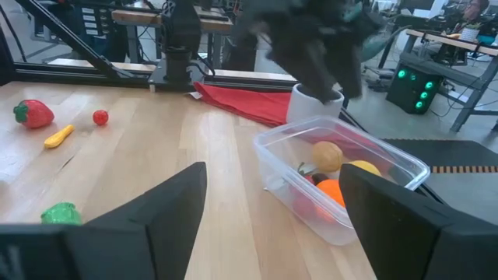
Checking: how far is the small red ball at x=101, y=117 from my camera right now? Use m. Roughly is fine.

Somewhere near 0.43 m.

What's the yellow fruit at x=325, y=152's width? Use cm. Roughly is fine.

About 4 cm, judging by the image.

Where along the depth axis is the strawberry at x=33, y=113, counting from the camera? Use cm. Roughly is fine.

That's 39 cm.

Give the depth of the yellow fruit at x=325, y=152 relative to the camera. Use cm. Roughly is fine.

Maybe 37 cm.

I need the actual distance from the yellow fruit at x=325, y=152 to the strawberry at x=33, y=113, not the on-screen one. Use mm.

About 450 mm, straight-line.

